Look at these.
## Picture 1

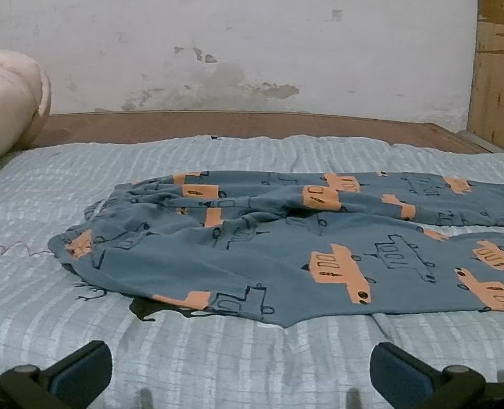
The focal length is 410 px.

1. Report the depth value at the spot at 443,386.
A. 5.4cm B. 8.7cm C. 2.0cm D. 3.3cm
B
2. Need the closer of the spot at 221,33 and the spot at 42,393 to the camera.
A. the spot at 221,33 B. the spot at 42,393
B
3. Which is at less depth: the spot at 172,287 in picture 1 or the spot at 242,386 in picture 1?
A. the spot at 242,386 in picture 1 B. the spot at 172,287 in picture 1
A
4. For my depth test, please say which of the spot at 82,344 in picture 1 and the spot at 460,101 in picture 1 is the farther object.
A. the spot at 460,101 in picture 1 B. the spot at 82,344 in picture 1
A
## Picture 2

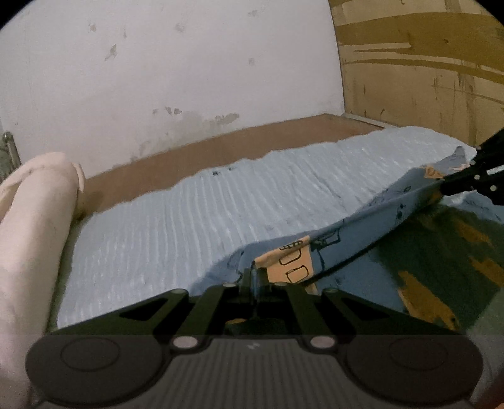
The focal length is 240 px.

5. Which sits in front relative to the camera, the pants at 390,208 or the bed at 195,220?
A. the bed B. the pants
B
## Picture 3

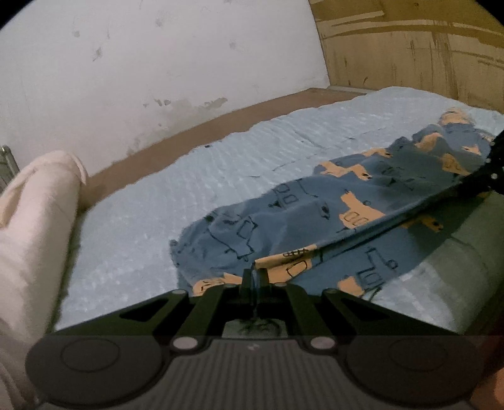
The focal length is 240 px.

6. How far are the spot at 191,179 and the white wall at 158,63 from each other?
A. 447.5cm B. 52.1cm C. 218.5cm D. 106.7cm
D
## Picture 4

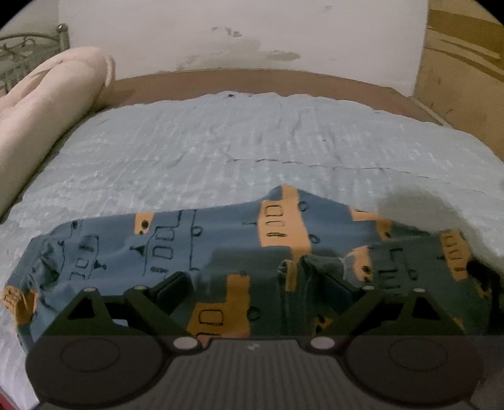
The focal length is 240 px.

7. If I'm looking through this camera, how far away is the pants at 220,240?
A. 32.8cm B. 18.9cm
B
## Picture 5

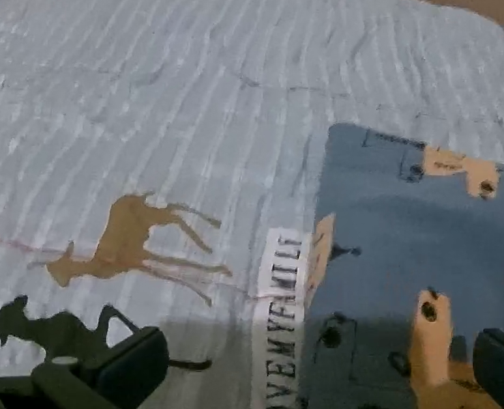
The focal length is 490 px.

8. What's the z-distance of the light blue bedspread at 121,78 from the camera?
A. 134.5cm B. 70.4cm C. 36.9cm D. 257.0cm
C
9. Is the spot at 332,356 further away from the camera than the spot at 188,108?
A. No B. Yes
A
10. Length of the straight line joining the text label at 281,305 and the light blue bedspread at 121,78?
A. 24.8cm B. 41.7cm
A
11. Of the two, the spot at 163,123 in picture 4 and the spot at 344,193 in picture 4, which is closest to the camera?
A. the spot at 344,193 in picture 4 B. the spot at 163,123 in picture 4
A
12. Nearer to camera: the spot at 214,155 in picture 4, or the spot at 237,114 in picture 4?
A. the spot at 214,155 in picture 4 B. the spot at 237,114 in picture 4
A
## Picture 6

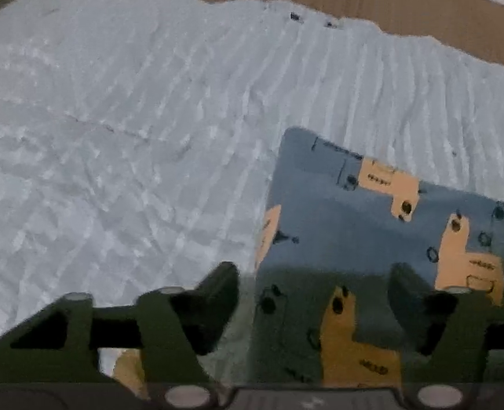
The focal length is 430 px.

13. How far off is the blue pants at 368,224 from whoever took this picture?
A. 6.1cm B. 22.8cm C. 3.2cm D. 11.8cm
B
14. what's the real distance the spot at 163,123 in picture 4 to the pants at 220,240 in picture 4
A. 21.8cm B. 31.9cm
B
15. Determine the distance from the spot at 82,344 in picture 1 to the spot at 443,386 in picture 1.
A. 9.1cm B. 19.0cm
B
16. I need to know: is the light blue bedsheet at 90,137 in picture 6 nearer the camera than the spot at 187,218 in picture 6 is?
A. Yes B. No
B
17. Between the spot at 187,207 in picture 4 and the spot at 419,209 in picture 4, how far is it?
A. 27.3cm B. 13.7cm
A
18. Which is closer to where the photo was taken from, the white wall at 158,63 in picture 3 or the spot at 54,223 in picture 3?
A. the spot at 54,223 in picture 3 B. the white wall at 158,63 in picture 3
A
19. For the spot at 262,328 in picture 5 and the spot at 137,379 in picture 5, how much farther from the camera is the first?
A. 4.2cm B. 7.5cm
B
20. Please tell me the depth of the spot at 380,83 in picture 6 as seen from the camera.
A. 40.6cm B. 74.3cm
A
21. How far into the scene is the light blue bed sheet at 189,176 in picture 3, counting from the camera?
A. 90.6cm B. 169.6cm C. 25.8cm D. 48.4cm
D
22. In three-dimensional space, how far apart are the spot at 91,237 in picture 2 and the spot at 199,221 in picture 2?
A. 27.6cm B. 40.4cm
A
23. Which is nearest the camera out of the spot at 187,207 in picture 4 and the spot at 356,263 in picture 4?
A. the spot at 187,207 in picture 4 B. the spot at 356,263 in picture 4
B
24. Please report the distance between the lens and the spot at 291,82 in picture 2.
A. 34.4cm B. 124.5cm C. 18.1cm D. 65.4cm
B
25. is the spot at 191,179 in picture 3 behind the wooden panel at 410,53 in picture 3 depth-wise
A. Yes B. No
B
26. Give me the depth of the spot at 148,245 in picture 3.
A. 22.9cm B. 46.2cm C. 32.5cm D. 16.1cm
C
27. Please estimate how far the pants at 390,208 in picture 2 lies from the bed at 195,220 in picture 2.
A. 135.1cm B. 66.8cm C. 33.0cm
C
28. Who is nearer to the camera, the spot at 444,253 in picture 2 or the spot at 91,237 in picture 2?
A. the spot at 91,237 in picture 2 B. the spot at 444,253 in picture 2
B
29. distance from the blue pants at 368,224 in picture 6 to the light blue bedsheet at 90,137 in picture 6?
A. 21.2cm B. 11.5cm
A
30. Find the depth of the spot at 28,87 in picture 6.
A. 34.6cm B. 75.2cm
A
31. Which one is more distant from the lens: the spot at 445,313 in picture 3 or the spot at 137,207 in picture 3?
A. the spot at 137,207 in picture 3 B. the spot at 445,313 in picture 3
A
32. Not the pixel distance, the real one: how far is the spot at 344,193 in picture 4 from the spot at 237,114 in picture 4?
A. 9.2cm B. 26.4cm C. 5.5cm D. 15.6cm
B
